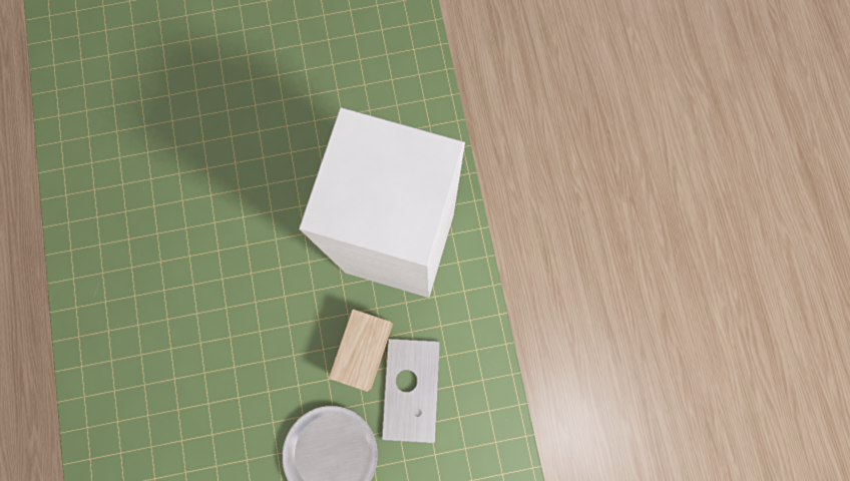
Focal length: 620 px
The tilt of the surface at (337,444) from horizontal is 0 deg.
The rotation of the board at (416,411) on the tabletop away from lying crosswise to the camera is 87 deg.
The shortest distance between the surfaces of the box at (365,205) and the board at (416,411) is 2 inches.
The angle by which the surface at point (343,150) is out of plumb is 90 deg.
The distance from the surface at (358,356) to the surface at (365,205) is 10 inches.
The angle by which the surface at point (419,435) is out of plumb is 90 deg.
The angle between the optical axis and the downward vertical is 11 deg.
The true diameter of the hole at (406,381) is 1 inch.
